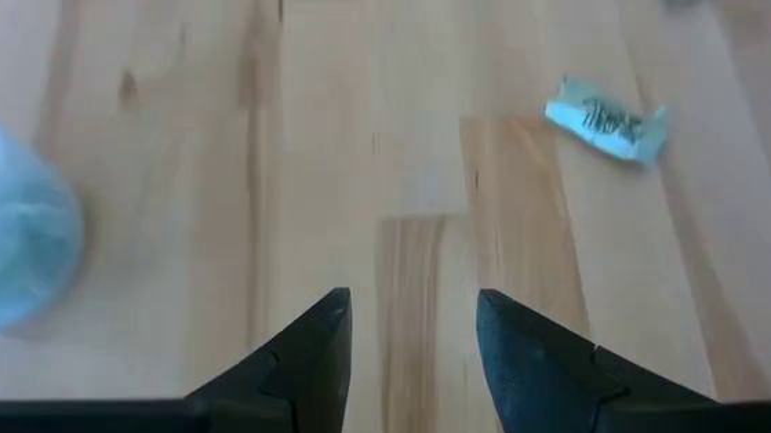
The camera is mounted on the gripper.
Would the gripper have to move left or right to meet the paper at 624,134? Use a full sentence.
For alignment with the paper at 624,134, the direction of travel is right.
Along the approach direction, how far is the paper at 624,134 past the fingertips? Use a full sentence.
Moving straight along its axis, the tool tip reaches the level of the paper at 624,134 after 4.1 in.
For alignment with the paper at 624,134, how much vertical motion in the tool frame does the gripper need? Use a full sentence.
Measured in the wrist cam image, the paper at 624,134's vertical distance from the end effector's aim line is 1.1 in up.
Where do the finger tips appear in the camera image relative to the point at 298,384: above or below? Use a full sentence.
The finger tips appear above the point at 298,384 in the camera image.
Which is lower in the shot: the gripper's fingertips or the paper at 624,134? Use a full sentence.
In the shot, the gripper's fingertips appear lower than the paper at 624,134.
